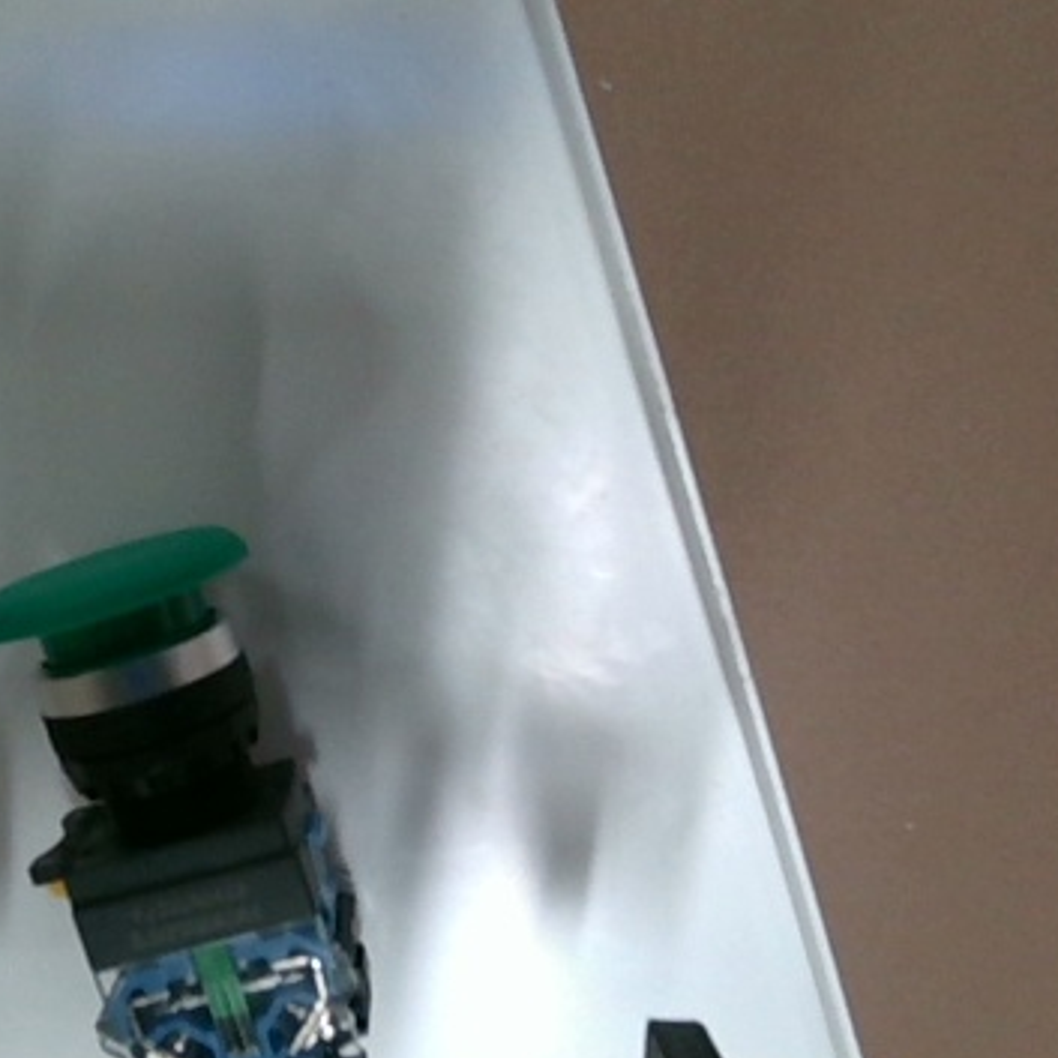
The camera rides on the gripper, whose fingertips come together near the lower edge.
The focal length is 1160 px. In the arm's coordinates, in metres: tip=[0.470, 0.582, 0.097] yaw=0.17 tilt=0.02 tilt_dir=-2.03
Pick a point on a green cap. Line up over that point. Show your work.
Green cap: pixel (121, 603)
Spot straight below the gripper: (314, 1045)
Offset right in the picture ≈ -0.024 m
Offset up in the picture ≈ 0.064 m
Picture right, in the arm's axes = (cos(yaw), sin(yaw)) = (cos(0.17), sin(0.17)) = (0.986, 0.169)
Picture up, in the arm's axes = (-sin(yaw), cos(yaw)) = (-0.169, 0.986)
Move = offset right · picture right + offset up · picture up = -0.024 · (0.986, 0.169) + 0.064 · (-0.169, 0.986) = (-0.034, 0.059) m
Target = tip + move = (0.470, 0.582) + (-0.034, 0.059) = (0.436, 0.641) m
Distance to move = √((-0.034)² + 0.059²) = 0.068 m
Lined up to begin with (within 0.02 m)? 0.068 ≥ 0.02, so no
